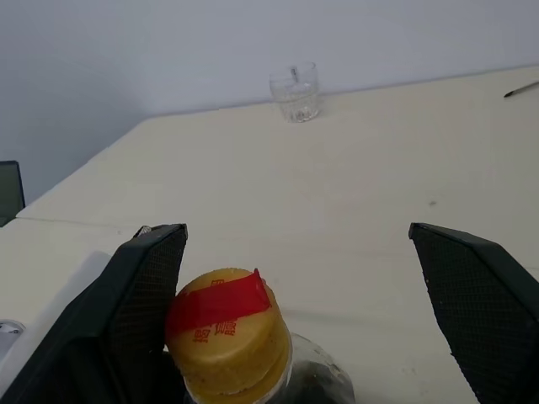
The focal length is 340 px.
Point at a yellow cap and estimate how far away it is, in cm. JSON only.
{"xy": [231, 362], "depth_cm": 7.2}
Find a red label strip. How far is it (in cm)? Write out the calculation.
Pixel: (240, 298)
Endpoints: (166, 321), (264, 288)
Size in the image = sqrt((264 - 166)**2 + (321 - 288)**2) = 103 px
True size ~ 2.5 cm
Distance from the camera = focal length * true size / size in the image = 340 * 2.5 / 103 = 8.3 cm
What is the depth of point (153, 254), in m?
0.07
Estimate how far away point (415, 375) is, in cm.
20.0
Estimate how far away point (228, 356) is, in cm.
7.2
